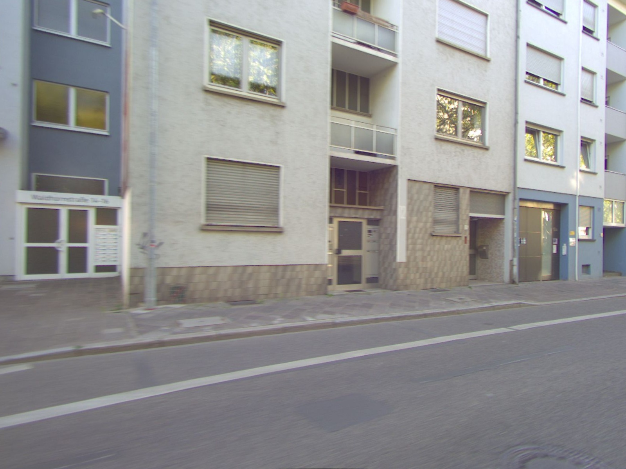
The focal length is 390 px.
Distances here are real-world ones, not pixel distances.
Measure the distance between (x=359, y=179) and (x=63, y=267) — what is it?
9286 millimetres

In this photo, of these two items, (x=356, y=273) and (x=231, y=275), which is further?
(x=356, y=273)

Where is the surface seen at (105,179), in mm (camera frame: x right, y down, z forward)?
(-6913, -1775, 13130)

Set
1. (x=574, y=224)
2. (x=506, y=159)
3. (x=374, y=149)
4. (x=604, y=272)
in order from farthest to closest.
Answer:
(x=604, y=272) → (x=574, y=224) → (x=506, y=159) → (x=374, y=149)

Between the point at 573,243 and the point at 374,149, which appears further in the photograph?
the point at 573,243

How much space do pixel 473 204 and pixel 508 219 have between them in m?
1.62

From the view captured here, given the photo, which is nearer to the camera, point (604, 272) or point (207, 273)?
point (207, 273)

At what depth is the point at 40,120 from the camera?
40.5 ft

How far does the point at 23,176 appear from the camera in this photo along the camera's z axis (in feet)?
39.2

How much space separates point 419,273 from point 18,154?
11927 mm

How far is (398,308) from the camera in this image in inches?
323

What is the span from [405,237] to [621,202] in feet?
44.7

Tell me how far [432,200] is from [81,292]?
9723 mm

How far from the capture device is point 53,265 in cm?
1142

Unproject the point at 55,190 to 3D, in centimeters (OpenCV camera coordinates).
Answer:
(-743, -122, 1142)

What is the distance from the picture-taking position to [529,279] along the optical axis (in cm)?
1429

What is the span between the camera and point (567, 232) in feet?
50.3

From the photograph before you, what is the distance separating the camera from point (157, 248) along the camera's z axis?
7946 millimetres

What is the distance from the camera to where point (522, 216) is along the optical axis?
14363 millimetres

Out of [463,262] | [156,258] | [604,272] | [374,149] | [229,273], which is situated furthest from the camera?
[604,272]

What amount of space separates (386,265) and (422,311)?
306 cm

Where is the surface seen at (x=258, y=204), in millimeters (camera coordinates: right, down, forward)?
(-1272, -668, 9049)

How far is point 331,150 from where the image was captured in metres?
9.95
